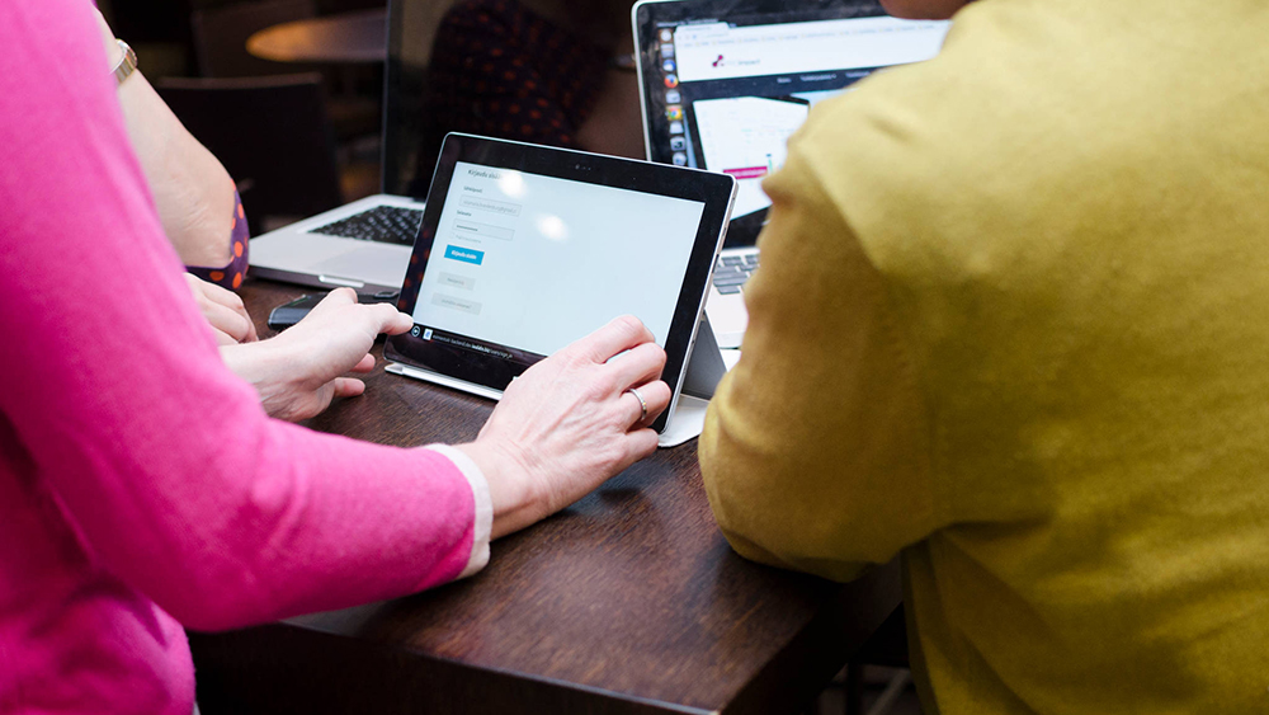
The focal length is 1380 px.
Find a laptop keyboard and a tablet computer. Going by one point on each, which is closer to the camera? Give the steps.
Laptop keyboard: pixel (377, 225), depth ~ 140.6 cm
Tablet computer: pixel (553, 258), depth ~ 101.1 cm
Comparison: 101.1 < 140.6
Closer to the camera: tablet computer
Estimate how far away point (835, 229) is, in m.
0.689
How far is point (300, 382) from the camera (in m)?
0.966
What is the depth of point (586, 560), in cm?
84.0
